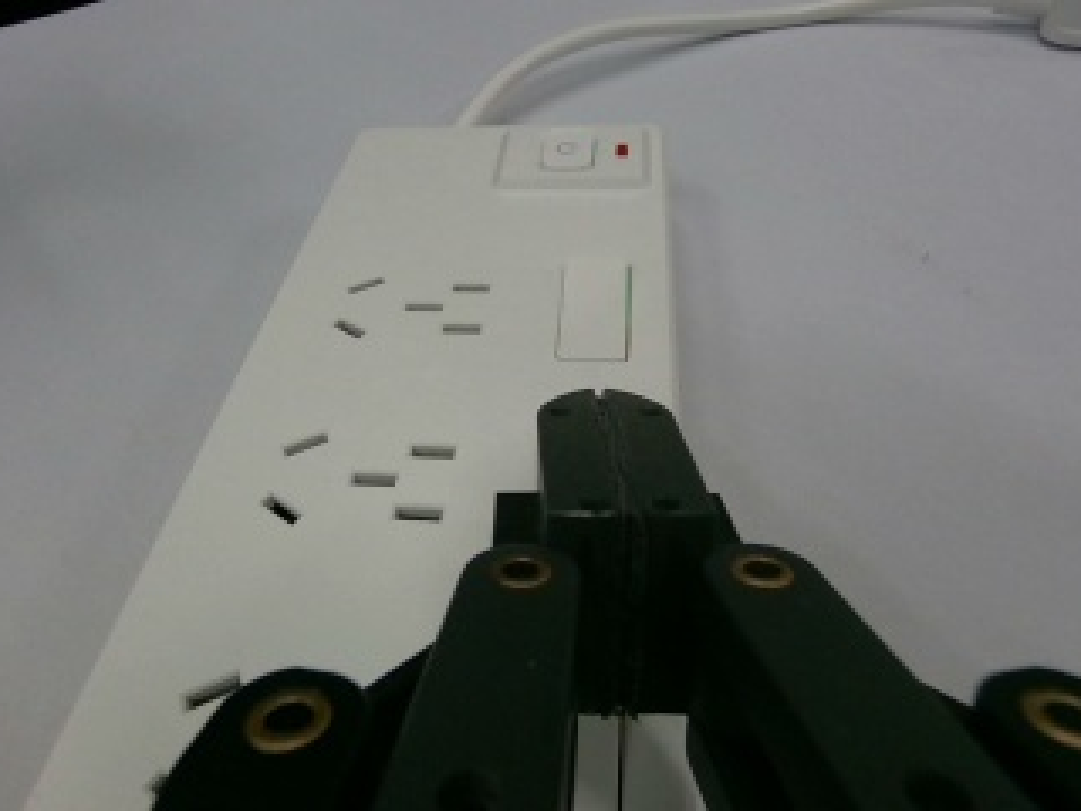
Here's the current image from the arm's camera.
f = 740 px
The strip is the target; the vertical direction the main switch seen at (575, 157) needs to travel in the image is down.
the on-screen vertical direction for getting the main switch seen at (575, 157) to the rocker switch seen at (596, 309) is down
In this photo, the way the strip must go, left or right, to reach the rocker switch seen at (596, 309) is right.
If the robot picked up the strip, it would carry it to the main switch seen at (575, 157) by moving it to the right in the frame.
